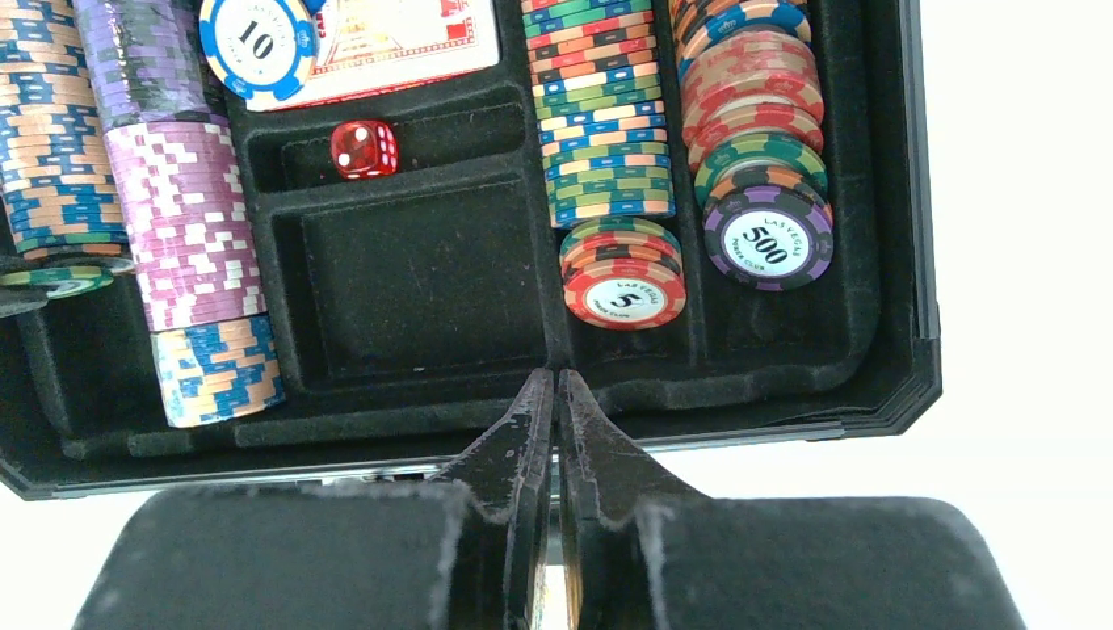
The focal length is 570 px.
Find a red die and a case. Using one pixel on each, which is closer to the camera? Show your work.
Red die: pixel (364, 147), depth ~ 19.0 cm
Case: pixel (906, 197), depth ~ 15.0 cm
Comparison: 15.0 < 19.0
Closer to the camera: case
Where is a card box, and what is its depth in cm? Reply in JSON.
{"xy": [394, 40], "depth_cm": 18.3}
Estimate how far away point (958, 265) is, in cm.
19.5
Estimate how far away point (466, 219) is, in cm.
20.6
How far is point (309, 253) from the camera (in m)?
0.216
